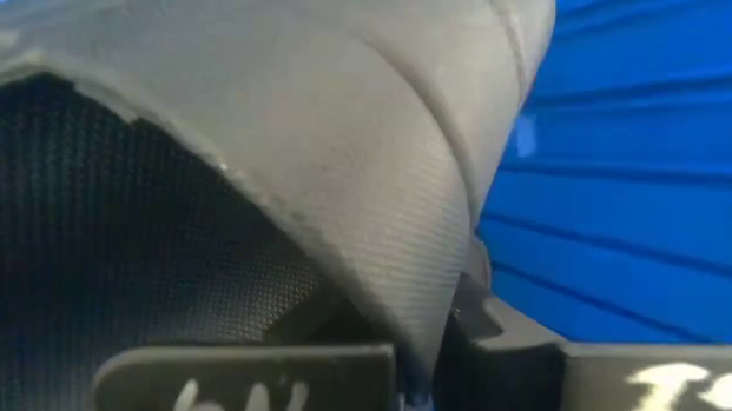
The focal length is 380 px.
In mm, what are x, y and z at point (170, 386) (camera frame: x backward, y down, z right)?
(-36, 17, -19)

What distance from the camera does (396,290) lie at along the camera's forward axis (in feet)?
0.20

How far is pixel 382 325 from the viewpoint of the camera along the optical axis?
6.1cm

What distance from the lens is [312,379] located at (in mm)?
35

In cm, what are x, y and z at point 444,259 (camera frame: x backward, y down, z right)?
(-7.2, 1.0, 1.5)

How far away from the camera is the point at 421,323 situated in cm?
6.5

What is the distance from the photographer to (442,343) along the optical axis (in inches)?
2.89

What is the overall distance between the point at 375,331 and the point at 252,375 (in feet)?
0.09

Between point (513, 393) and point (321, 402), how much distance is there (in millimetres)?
25

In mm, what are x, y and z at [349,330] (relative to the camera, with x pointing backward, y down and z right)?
(-62, 20, -3)

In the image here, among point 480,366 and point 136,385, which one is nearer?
point 136,385

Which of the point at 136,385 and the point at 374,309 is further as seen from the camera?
the point at 374,309

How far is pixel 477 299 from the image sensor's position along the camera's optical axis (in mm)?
72

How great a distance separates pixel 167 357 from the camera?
35mm

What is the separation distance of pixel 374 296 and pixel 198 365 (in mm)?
28

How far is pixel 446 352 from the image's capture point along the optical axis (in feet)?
0.24

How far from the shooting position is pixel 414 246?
0.216 ft

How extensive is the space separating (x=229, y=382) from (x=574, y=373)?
3.2 centimetres
